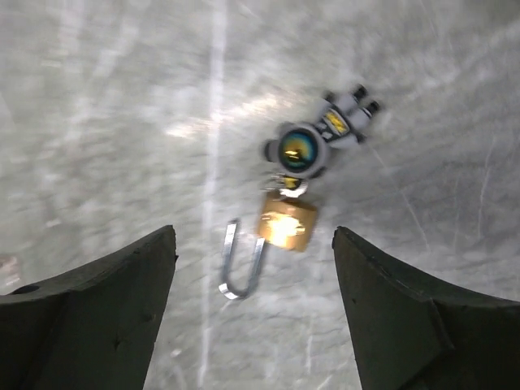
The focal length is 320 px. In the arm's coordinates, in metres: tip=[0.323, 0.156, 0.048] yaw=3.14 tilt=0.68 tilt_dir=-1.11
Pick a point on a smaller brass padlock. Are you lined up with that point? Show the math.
Smaller brass padlock: at (288, 219)
Going straight down, the gripper lands at: (274, 214)
Error right in the image ≈ 0.007 m
Error up in the image ≈ -0.002 m
Image right, in the arm's axes = (cos(yaw), sin(yaw)) = (cos(3.14), sin(3.14)) = (-1.000, 0.002)
Image up, in the arm's axes = (-sin(yaw), cos(yaw)) = (-0.002, -1.000)
Move = error right × image right + error up × image up = 0.007 × (-1.000, 0.002) + (-0.002) × (-0.002, -1.000) = (-0.007, 0.002) m
Goal = tip + move = (0.323, 0.156) + (-0.007, 0.002) = (0.316, 0.158) m
Length of the move = √((-0.007)² + 0.002²) = 0.007 m
Lined up (within 0.02 m)? 0.007 < 0.02, so yes
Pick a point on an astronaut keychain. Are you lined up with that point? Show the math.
Astronaut keychain: at (301, 152)
Going straight down, the gripper lands at: (274, 214)
Error right in the image ≈ 0.016 m
Error up in the image ≈ 0.036 m
Image right, in the arm's axes = (cos(yaw), sin(yaw)) = (cos(3.14), sin(3.14)) = (-1.000, 0.002)
Image up, in the arm's axes = (-sin(yaw), cos(yaw)) = (-0.002, -1.000)
Move = error right × image right + error up × image up = 0.016 × (-1.000, 0.002) + 0.036 × (-0.002, -1.000) = (-0.016, -0.036) m
Goal = tip + move = (0.323, 0.156) + (-0.016, -0.036) = (0.307, 0.120) m
Length of the move = √((-0.016)² + (-0.036)²) = 0.039 m
Lined up (within 0.02 m)? 0.039 ≥ 0.02, so no
